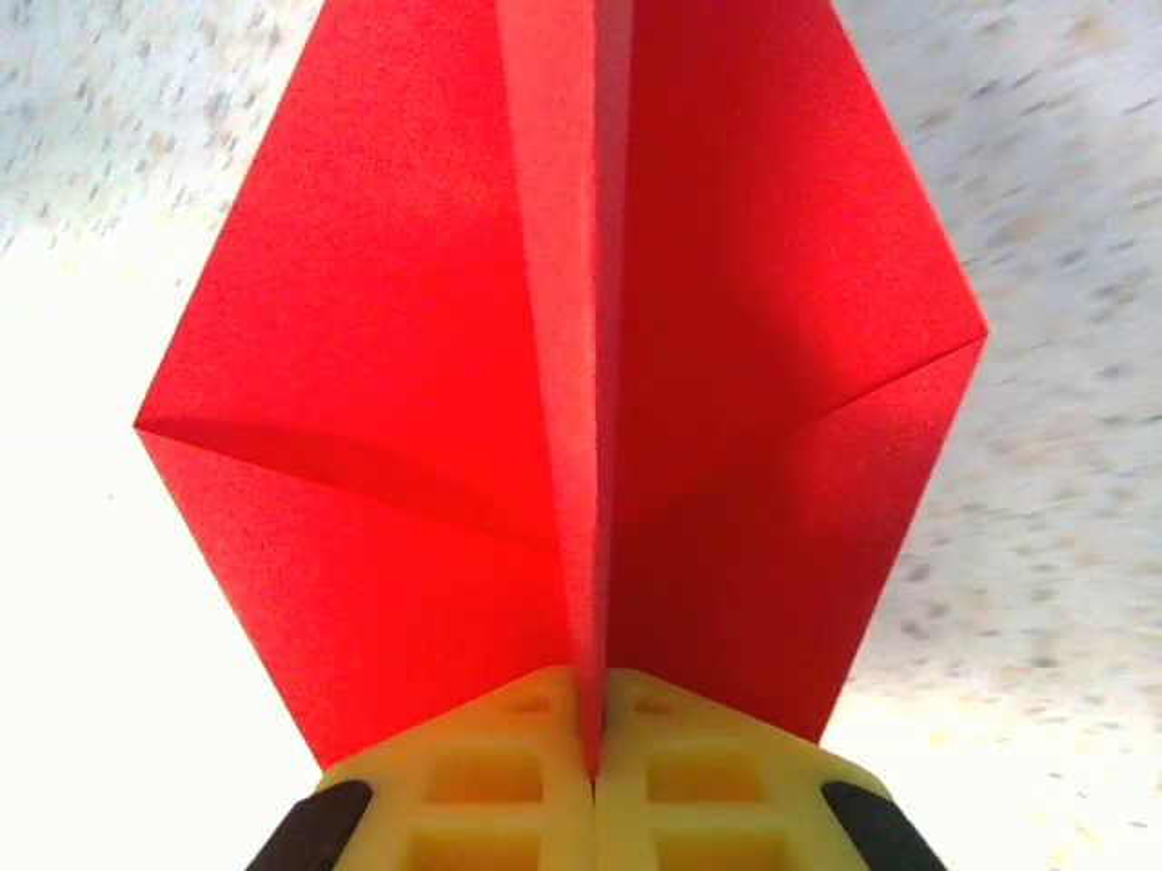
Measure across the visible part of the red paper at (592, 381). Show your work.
True span ≈ 9.6 cm
Opposite edges: (155, 381), (966, 381)
Span in the image = 966 − 155 = 811 px
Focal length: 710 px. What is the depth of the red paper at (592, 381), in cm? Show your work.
Depth = focal length × true span / span in the image = 710 × 9.6 / 811 = 8.4 cm
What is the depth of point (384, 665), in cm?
8.7
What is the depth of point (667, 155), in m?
0.082
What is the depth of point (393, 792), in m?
0.061
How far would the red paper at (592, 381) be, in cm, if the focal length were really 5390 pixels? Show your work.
Depth = focal length × true span / span in the image = 5390 × 9.6 / 811 = 63.8 cm
